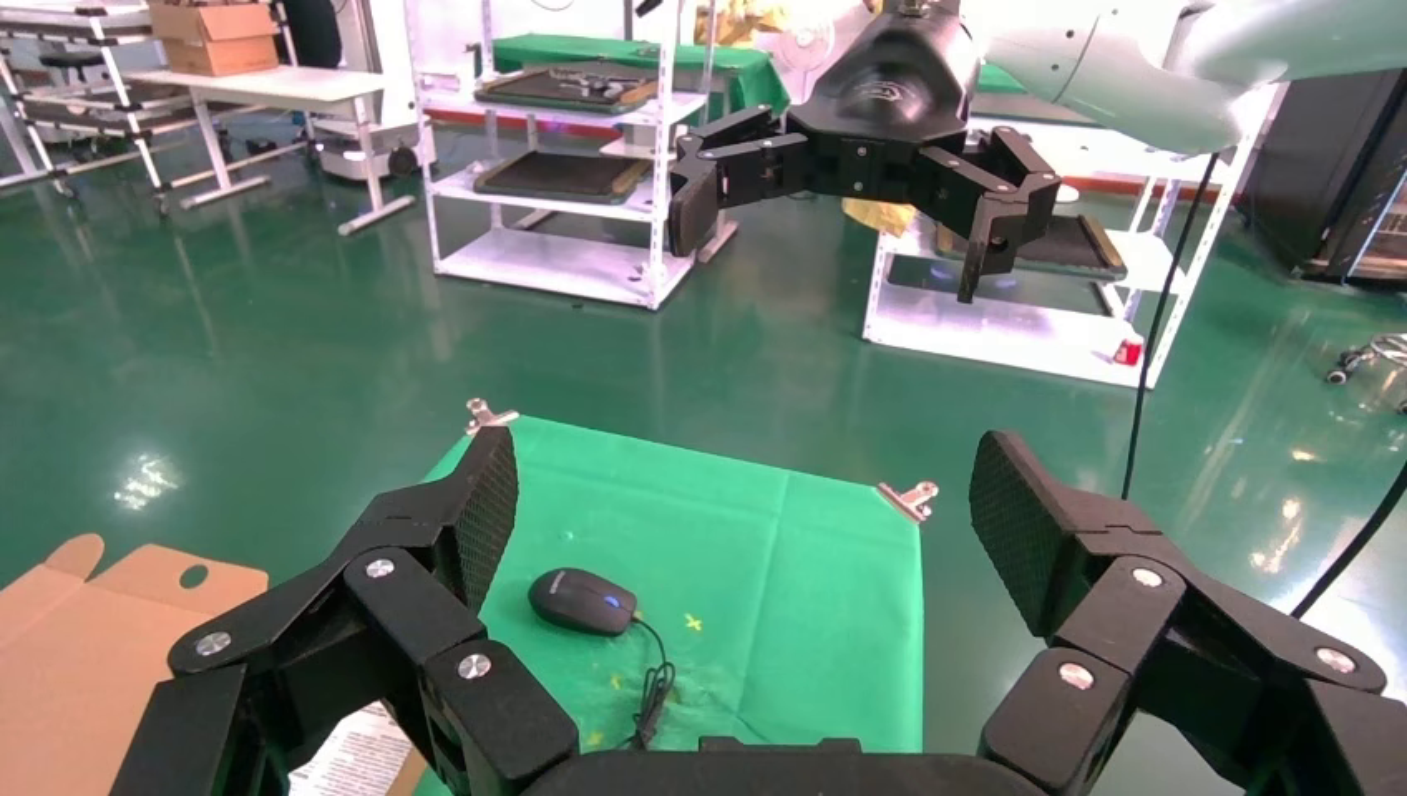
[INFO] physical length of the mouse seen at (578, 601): 3.9 in.
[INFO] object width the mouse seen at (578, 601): 2.1 in.
